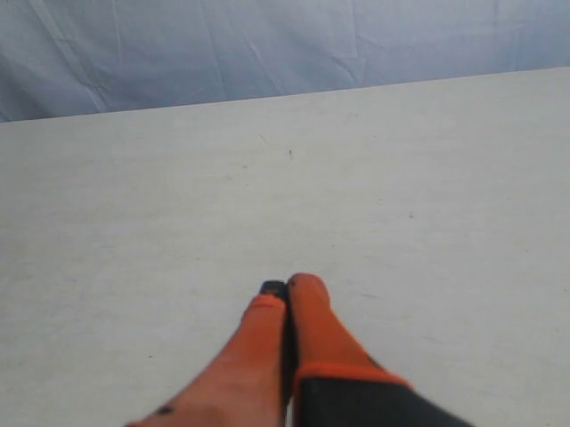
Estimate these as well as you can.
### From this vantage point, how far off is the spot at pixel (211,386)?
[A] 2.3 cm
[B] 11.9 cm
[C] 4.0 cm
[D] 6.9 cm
[D] 6.9 cm

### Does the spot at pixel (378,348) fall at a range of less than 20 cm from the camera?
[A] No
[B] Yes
[A] No

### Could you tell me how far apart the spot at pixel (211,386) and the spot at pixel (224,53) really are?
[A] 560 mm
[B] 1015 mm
[A] 560 mm

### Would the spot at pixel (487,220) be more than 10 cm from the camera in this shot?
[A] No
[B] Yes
[B] Yes

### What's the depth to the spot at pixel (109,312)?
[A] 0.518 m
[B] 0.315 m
[B] 0.315 m

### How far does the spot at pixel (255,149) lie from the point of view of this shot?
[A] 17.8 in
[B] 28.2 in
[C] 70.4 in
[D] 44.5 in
[A] 17.8 in

